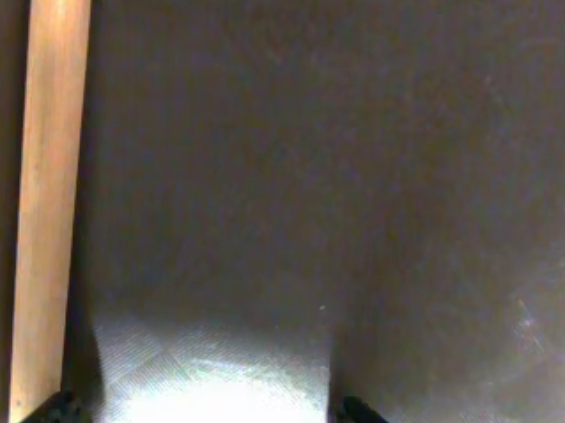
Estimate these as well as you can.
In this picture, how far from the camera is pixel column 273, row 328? I'd estimate 3.7 in.
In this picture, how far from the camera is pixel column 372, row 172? I'd estimate 3.5 in.
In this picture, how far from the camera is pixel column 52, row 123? I'd estimate 3.2 in.
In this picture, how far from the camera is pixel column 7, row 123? I'd estimate 3.1 in.
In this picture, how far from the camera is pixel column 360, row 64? I'd estimate 3.3 in.
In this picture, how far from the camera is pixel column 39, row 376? I'd estimate 3.6 in.
